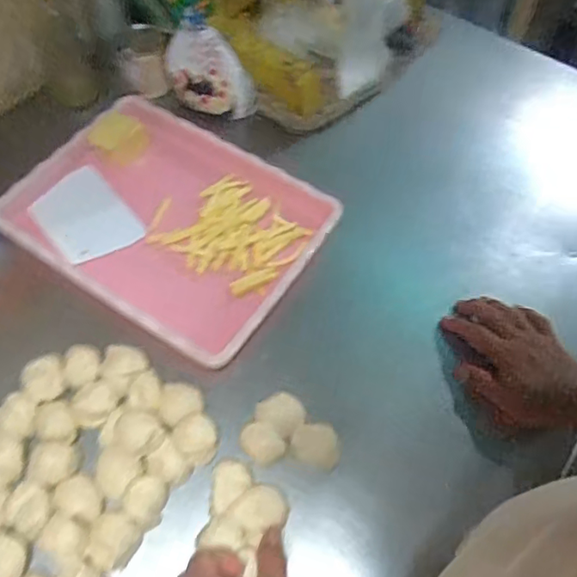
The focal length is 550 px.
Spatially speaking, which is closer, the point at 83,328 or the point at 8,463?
the point at 8,463

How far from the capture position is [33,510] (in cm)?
51.3

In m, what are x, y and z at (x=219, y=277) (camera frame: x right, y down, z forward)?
(-0.084, -0.014, 0.671)

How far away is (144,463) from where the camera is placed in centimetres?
53.9

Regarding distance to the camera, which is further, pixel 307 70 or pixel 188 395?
pixel 307 70

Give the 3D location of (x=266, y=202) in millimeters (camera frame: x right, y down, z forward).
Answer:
(-30, -114, 727)

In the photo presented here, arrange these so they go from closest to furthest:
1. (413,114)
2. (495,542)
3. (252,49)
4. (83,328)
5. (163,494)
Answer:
1. (495,542)
2. (163,494)
3. (83,328)
4. (252,49)
5. (413,114)

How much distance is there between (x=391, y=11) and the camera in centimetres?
85.0

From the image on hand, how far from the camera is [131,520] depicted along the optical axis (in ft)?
1.709

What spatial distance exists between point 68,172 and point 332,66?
1.413 feet

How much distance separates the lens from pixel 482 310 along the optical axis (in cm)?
65.4

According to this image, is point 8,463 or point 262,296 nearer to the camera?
point 8,463

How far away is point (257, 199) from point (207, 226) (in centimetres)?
7.9

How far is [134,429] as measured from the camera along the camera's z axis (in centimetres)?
54.7

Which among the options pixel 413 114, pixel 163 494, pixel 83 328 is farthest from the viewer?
pixel 413 114

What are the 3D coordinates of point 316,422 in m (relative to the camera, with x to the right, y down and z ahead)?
(0.027, 0.136, 0.565)

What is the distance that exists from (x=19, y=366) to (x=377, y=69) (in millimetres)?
695

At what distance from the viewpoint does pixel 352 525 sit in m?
0.551

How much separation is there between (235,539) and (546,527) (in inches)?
10.88

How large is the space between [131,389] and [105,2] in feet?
1.812

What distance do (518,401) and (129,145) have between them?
23.17 inches

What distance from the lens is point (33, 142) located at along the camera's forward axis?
0.846 meters

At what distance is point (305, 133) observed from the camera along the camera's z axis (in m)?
0.834
